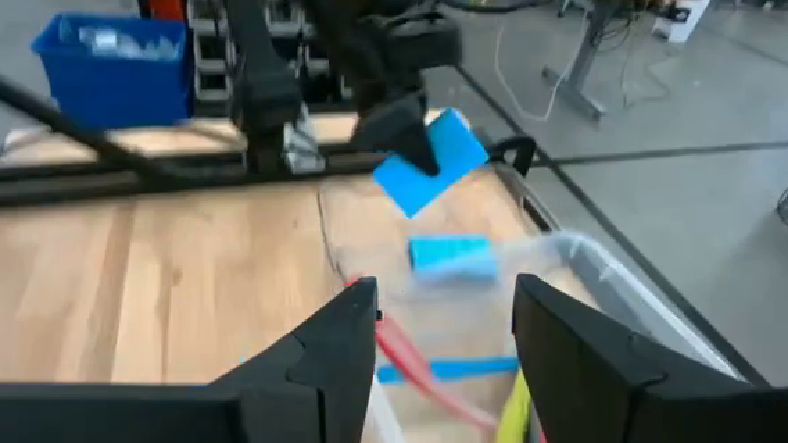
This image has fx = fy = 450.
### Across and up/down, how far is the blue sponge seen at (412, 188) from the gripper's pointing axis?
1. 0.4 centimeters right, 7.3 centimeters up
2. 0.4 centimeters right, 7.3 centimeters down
2

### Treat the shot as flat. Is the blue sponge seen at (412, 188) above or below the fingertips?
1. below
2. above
2

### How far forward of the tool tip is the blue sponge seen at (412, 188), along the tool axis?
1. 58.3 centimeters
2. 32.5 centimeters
2

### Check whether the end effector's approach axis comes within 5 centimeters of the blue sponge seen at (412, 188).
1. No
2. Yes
1

